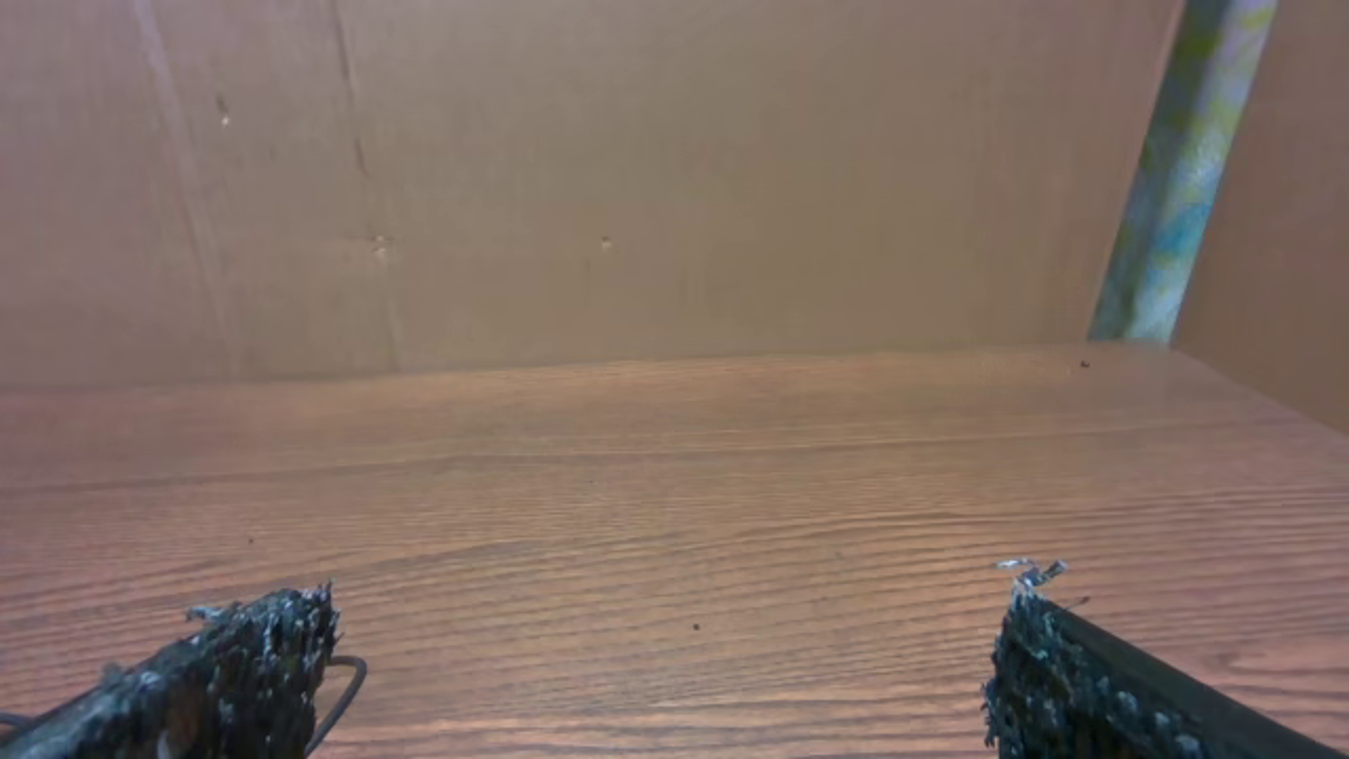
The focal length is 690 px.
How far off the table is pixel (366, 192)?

0.160 m

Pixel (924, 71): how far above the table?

0.245 m

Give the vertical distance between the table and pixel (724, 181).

0.160 m

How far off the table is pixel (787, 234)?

0.113 m

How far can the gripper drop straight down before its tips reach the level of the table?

0.183 m

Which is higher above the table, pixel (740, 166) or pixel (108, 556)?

pixel (740, 166)

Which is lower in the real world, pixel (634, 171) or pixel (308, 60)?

pixel (634, 171)

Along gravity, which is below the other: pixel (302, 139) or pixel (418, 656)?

pixel (418, 656)

